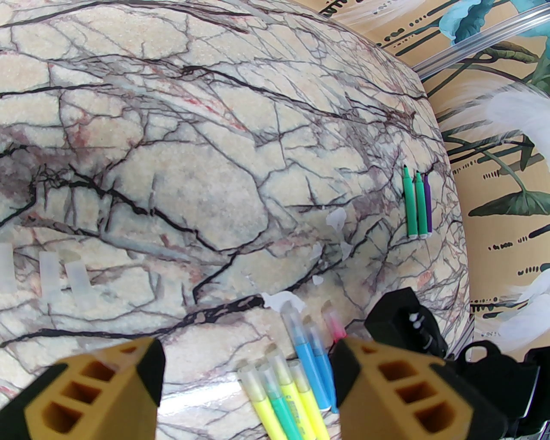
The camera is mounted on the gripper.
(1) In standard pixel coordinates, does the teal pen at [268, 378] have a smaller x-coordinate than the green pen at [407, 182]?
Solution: yes
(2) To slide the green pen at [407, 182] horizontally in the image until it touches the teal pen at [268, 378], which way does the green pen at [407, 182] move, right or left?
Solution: left
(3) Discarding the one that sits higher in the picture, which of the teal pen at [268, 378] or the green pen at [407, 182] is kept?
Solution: the teal pen
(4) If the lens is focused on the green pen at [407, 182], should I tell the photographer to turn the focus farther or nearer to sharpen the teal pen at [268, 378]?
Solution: nearer
